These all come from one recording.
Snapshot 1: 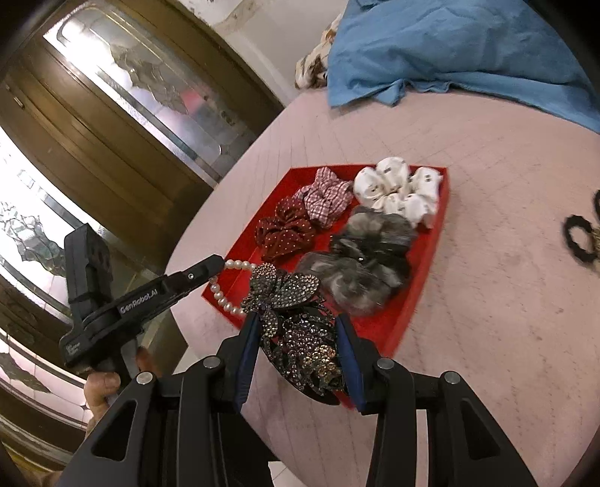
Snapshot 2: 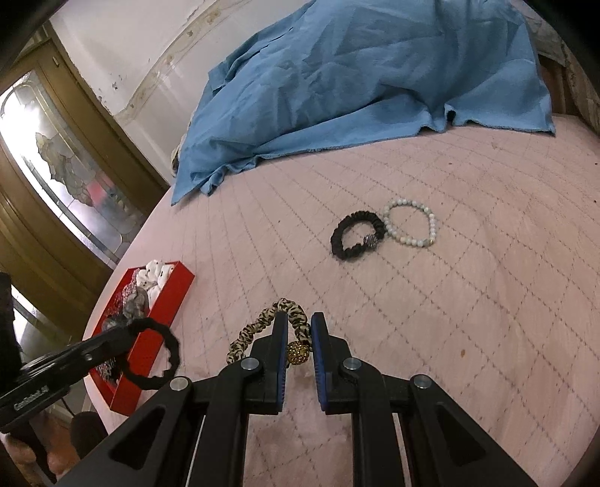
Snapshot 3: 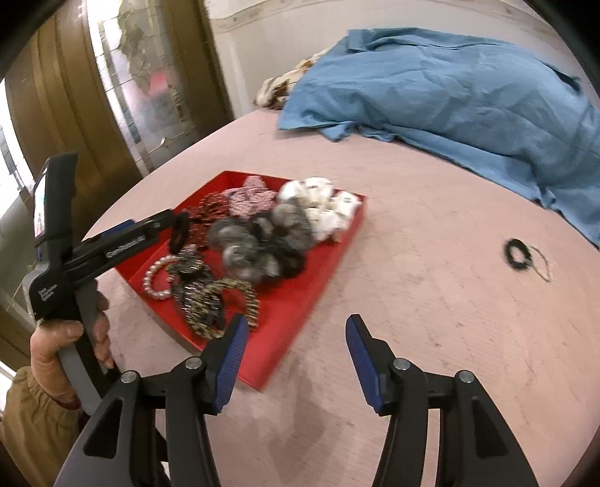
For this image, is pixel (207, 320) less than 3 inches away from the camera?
No.
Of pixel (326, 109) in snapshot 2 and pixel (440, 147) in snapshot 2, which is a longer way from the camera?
Pixel (326, 109) in snapshot 2.
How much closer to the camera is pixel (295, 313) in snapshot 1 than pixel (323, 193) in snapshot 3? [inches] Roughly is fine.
6 inches.
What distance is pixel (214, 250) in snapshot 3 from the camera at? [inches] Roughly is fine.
8 inches.
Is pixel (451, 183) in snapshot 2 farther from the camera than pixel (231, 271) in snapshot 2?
No.
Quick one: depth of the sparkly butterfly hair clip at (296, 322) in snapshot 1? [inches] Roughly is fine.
5 inches.
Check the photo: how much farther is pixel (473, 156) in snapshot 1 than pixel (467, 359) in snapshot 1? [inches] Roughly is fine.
3 inches.
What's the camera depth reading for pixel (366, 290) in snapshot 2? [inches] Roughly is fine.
7 inches.
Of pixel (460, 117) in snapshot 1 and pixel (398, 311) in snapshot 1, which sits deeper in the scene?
Pixel (460, 117) in snapshot 1.
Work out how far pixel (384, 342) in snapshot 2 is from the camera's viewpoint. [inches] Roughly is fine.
6 inches.
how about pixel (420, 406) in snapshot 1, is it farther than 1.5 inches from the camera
Yes.
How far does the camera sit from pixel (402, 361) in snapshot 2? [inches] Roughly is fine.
5 inches.
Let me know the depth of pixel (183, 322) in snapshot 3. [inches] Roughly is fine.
8 inches.
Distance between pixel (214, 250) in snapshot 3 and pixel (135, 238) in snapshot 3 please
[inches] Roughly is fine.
3 inches.
